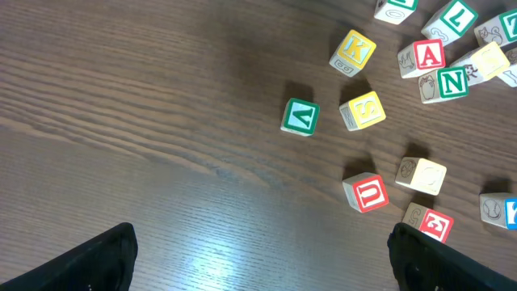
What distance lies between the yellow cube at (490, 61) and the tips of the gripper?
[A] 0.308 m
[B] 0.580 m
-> [A]
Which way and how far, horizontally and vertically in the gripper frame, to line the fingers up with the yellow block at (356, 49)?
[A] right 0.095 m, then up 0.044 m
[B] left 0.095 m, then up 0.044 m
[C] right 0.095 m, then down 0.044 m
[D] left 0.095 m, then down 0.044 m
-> [A]
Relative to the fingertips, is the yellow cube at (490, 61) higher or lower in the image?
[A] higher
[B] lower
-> [A]
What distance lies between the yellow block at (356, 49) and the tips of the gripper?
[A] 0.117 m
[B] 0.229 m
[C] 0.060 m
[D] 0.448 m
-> [B]
